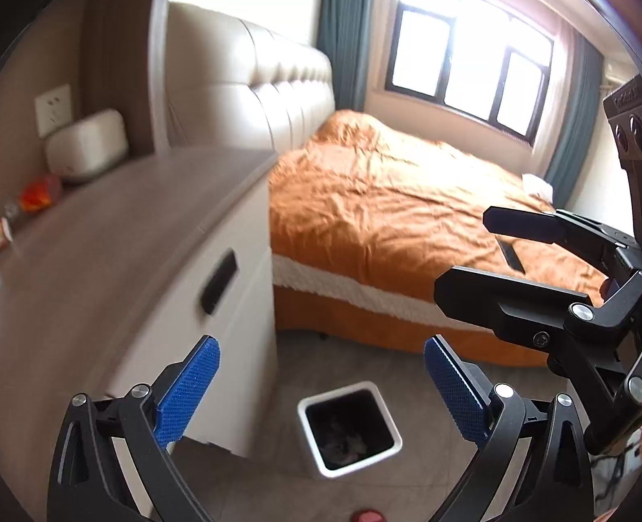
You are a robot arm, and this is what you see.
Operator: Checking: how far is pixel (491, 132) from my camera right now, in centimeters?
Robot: 172.7 centimeters
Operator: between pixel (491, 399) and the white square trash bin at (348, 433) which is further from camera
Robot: the white square trash bin at (348, 433)
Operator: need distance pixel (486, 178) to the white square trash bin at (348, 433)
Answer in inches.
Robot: 62.6 inches
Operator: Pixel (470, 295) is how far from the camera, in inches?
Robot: 2.6 inches
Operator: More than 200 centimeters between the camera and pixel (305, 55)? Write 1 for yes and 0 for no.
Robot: 0
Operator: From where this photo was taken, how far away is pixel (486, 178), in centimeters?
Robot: 130.1 centimeters
